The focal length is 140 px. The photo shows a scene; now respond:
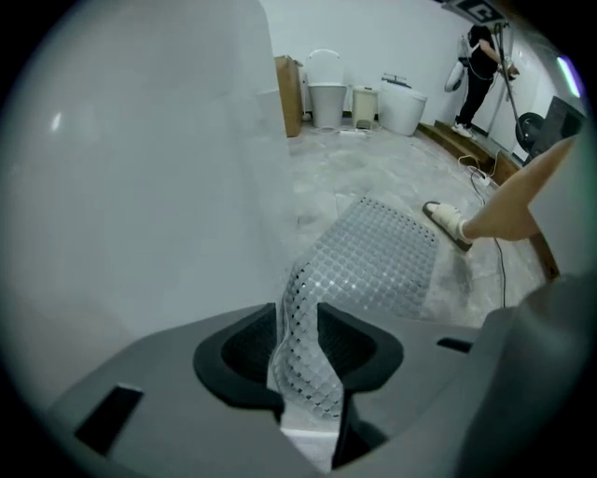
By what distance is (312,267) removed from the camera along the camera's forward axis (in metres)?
0.407

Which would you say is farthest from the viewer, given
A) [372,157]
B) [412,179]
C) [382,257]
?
[372,157]

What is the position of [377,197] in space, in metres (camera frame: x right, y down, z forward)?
(0.344, -0.174, 0.547)

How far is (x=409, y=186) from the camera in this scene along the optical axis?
1.888ft

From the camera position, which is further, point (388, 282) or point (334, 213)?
point (334, 213)

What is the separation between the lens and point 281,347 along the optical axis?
28.9cm

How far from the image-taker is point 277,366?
0.261m

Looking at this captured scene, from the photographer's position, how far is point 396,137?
39.15 inches

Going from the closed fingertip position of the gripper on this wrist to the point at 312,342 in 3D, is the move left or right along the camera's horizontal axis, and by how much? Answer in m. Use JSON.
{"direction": "right", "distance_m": 0.030}

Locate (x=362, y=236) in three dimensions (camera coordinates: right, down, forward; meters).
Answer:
(0.217, -0.004, 0.444)

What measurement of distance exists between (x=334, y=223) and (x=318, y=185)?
0.241 meters

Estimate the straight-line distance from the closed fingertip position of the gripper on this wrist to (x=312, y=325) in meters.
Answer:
0.262

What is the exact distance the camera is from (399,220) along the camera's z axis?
461mm

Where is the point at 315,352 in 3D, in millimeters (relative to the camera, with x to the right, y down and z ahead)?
(43, 267, 274)

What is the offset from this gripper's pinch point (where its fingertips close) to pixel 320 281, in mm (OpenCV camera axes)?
(57, 68, 269)

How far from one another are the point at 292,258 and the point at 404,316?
355 mm

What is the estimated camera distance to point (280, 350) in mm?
285

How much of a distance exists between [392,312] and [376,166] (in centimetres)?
74.4

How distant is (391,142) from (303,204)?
3.505 feet

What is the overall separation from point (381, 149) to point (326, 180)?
1.990 ft

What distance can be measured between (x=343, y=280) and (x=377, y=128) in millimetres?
1664

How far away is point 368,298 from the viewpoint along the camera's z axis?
1.086 ft

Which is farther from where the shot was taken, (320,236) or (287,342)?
(320,236)

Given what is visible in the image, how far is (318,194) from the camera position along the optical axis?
1.943 ft

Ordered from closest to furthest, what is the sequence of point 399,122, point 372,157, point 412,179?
point 412,179
point 372,157
point 399,122

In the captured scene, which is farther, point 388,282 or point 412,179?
point 412,179

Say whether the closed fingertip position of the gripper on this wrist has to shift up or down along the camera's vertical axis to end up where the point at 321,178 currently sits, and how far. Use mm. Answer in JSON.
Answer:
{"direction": "up", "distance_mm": 344}
